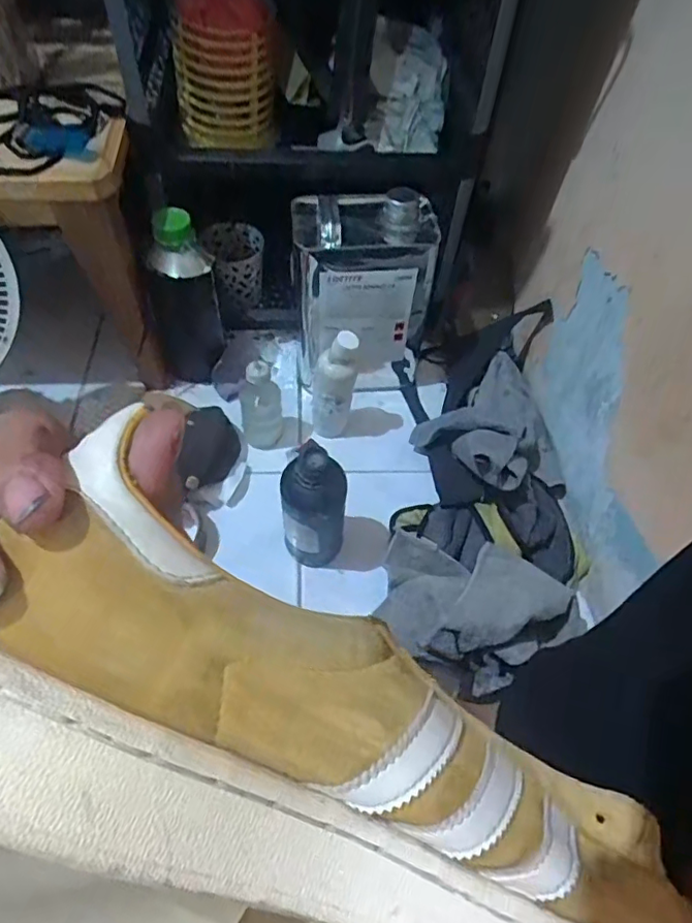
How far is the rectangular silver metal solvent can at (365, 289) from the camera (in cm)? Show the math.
Edge pixels: (362, 194), (363, 373)
Actual span: about 22.9 cm
Apparent span = sqrt((363 - 362)^2 + (373 - 194)^2) = 179 px
Focal length: about 580 px
Distance = focal length * actual span / apparent span = 580 * 22.9 / 179 = 74.2 cm
